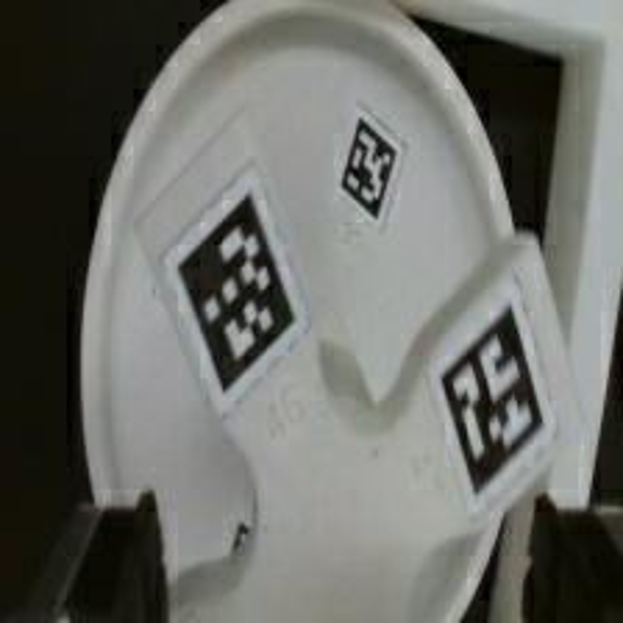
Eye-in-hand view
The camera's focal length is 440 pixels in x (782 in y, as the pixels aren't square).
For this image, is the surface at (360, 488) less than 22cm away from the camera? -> yes
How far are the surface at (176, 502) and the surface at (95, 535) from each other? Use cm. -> 14.7cm
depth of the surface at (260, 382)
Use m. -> 0.101m
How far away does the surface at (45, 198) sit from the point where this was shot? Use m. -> 0.200m
